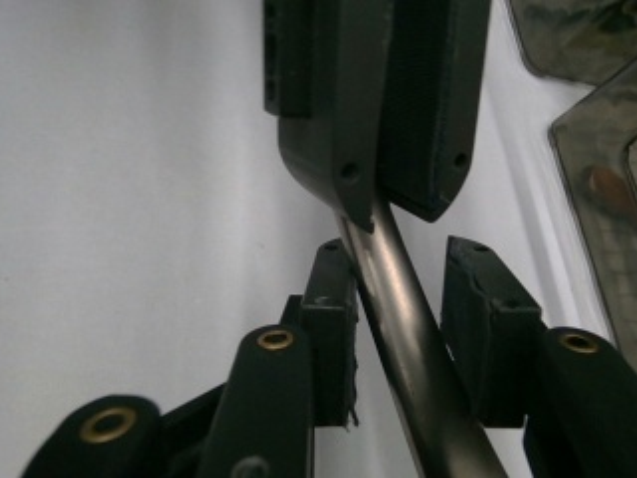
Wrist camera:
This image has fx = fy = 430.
distance from the spot at (383, 337) to the spot at (154, 192)? In centimeters, please. Answer: About 9.5cm.
Which is the more distant of the spot at (456, 134) and the spot at (170, 116)? Answer: The spot at (170, 116) is farther.
What's the camera depth reading for the spot at (154, 192)? In centimeters, please. Answer: The camera is 13.8cm from the spot at (154, 192).
Can you measure the spot at (68, 301) to the spot at (618, 311)? In centimeters, please. Answer: Roughly 19.5cm.
I wonder if the spot at (68, 301) is further away from the camera than the spot at (618, 311). Write 1 for yes and 0 for no. Answer: 0
